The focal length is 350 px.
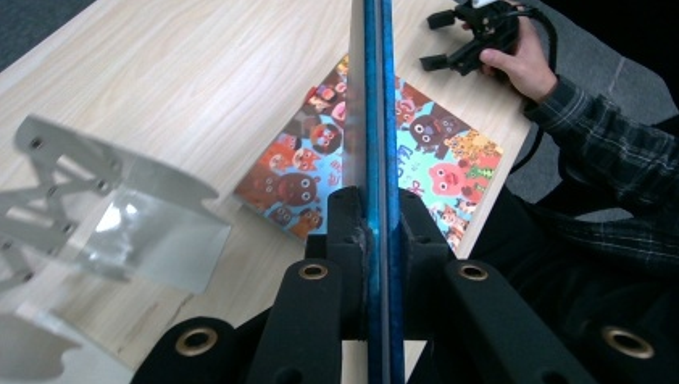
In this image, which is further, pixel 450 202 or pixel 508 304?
pixel 450 202

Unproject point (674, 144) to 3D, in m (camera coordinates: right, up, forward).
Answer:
(0.457, 0.065, 0.473)

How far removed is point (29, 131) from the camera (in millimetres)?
250

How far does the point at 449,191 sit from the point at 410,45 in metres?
0.248

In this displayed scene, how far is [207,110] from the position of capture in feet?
1.475

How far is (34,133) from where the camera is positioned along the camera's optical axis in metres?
0.255

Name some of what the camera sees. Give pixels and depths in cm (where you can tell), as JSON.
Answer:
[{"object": "monster-covered book", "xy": [437, 163], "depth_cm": 45.8}, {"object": "clear plastic stand", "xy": [120, 217]}, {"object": "blue book", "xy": [374, 120], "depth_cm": 9.4}, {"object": "wooden table", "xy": [184, 71], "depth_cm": 45.8}]

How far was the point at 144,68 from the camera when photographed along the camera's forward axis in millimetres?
448

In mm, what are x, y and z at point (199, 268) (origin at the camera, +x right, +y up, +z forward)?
(-159, -87, 396)

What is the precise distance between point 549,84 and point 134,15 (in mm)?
578

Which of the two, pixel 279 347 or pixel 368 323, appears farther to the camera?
pixel 368 323

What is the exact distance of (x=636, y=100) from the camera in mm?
1534

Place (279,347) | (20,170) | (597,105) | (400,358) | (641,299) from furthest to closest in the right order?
(597,105)
(641,299)
(20,170)
(400,358)
(279,347)

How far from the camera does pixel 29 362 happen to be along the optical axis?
0.341 meters

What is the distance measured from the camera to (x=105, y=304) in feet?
1.210

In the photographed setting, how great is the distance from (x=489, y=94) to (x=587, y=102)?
0.432ft

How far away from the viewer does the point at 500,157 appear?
48.1 centimetres

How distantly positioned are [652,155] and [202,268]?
60.3 centimetres
